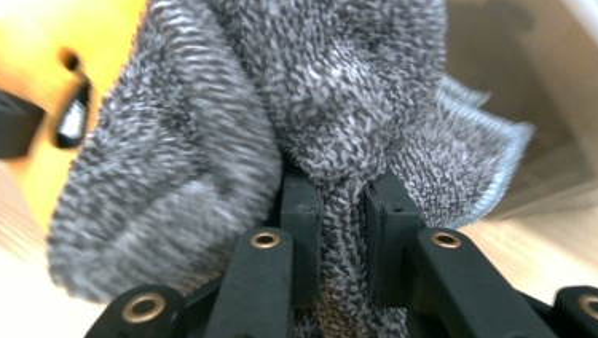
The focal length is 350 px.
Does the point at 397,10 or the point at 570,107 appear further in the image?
the point at 570,107

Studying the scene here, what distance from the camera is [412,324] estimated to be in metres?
0.07

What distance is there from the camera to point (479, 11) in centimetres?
15.8

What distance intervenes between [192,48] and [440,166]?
0.08 m

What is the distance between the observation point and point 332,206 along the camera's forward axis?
8.3cm

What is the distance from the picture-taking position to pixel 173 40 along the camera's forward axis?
0.07m

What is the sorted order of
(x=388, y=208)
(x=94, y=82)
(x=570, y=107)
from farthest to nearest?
(x=570, y=107) > (x=94, y=82) > (x=388, y=208)

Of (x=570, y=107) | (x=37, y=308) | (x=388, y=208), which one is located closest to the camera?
(x=388, y=208)

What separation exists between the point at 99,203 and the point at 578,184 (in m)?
0.18

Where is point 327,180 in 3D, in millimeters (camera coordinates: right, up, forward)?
(7, -3, 84)

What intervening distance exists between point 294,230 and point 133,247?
40 millimetres

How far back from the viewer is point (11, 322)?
15.2cm

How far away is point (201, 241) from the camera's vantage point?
0.08 metres

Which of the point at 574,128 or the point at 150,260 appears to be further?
the point at 574,128

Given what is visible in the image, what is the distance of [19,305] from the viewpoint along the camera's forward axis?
15.6 cm

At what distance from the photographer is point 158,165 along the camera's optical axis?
0.260ft

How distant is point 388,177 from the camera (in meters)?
0.09

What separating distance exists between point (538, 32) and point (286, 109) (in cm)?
11.6

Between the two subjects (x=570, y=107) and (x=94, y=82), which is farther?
(x=570, y=107)

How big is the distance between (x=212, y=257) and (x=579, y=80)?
0.457 ft

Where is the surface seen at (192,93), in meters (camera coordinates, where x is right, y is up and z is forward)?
(-0.023, 0.017, 0.076)

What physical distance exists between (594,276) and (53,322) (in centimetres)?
28.7

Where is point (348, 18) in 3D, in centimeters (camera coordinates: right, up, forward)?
(1.2, 3.5, 8.0)
